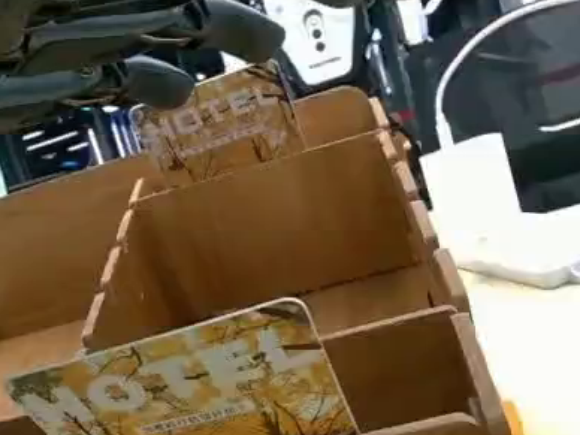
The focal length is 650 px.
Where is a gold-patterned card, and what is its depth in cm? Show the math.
Position in the image: (230, 129)
Edges: (142, 147), (290, 104)
Size in the image = √((290 - 142)² + (147 - 104)²) = 154 px
True size ≈ 5.4 cm
Distance from the camera = focal length × true size / size in the image = 650 × 5.4 / 154 = 22.8 cm
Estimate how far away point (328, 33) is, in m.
2.021
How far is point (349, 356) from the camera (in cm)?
14.3
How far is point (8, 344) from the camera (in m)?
0.282
